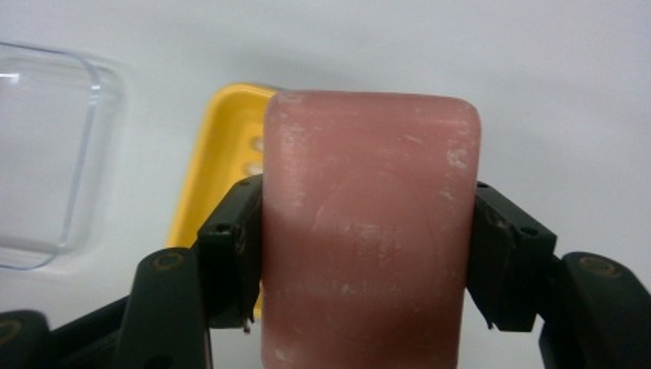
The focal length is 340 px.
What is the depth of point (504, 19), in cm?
24.1
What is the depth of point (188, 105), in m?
0.230
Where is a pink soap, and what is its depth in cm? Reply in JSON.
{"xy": [372, 154], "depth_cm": 6.5}
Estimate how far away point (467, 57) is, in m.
0.238
